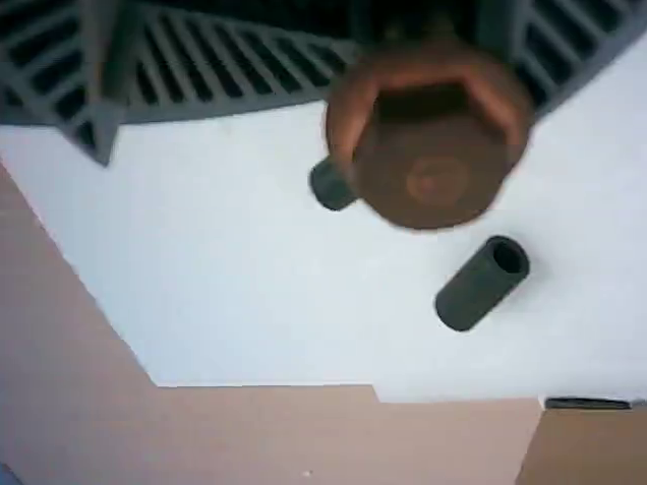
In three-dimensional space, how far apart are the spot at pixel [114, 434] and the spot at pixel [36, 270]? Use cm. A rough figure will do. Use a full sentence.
The spot at pixel [114, 434] and the spot at pixel [36, 270] sit about 11 centimeters from each other.
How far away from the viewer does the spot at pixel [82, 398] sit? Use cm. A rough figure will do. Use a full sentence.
The range from the camera to the spot at pixel [82, 398] is 23 centimeters.
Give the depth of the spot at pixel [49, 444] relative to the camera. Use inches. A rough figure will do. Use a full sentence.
The depth of the spot at pixel [49, 444] is 8 inches.
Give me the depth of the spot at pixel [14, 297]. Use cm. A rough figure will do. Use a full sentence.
The depth of the spot at pixel [14, 297] is 25 centimeters.
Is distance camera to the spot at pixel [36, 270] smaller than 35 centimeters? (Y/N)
Y
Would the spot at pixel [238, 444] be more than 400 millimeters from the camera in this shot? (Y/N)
N
